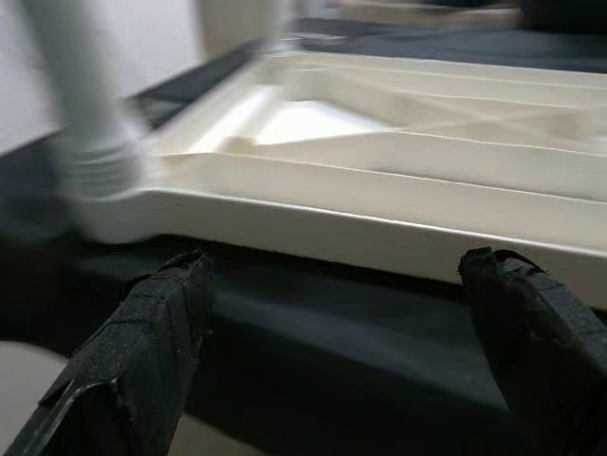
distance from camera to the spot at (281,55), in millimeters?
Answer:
415mm
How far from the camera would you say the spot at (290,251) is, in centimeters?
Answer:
19.8cm
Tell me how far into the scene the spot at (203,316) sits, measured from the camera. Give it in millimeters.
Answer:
93mm
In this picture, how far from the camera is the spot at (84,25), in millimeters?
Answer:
161mm
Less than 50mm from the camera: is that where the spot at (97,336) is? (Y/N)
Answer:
N
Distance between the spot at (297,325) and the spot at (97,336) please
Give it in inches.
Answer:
4.7in
